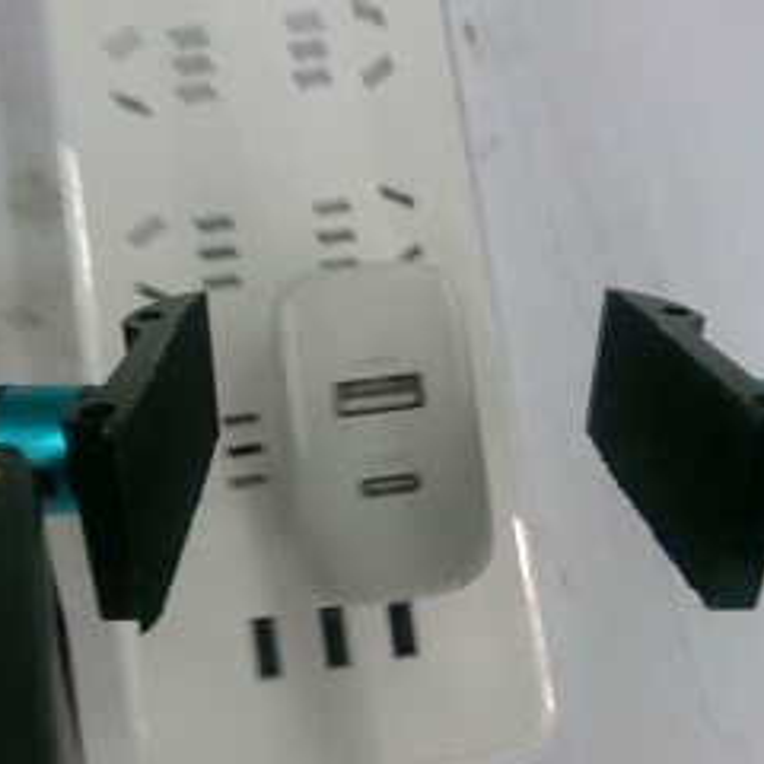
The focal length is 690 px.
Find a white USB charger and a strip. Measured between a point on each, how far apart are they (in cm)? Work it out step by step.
White USB charger: pixel (386, 431), depth ≈ 13.8 cm
Strip: pixel (218, 144), depth ≈ 14.4 cm
Difference across the image ≈ 6.9 cm
Depth difference = 14.4 − 13.8 = 0.6 cm
Distance = √(difference across the image² + depth difference²) = √(6.9² + 0.6²) = 6.9 cm
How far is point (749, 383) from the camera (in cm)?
8.3
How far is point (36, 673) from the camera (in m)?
0.051
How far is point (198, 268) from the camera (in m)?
0.142
